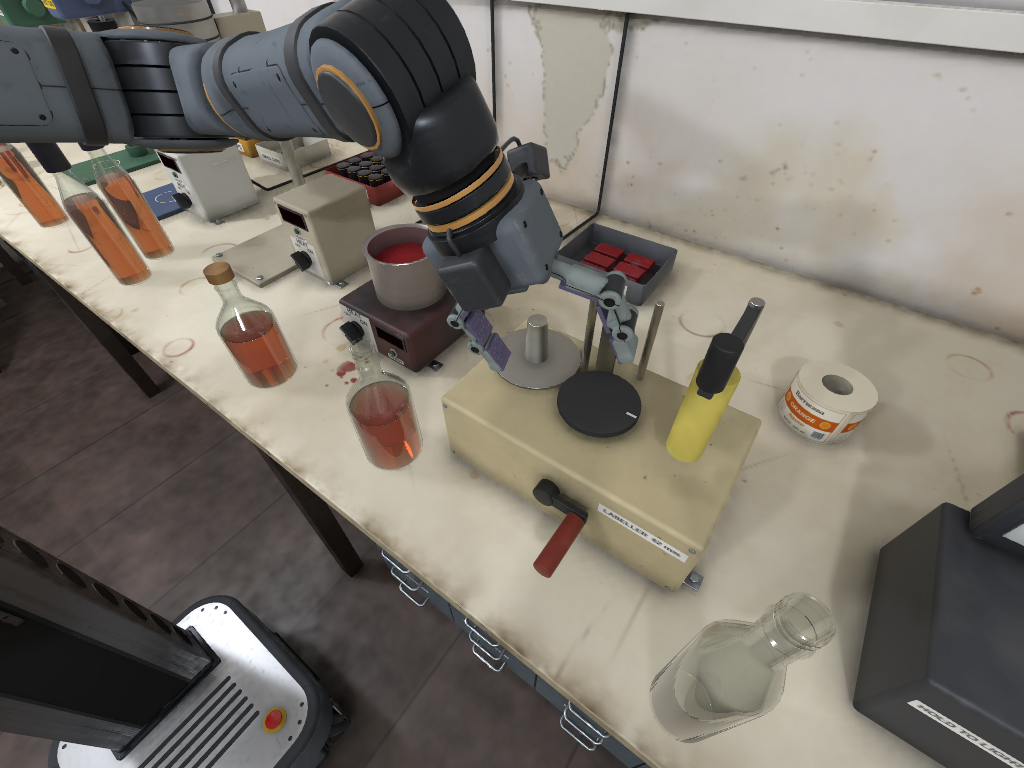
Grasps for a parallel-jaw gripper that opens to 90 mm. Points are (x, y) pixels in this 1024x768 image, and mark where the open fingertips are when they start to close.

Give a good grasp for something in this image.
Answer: [[211, 298], [246, 285]]

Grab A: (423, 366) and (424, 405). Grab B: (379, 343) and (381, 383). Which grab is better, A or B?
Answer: B

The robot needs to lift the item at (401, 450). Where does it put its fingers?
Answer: [[337, 379], [399, 359]]

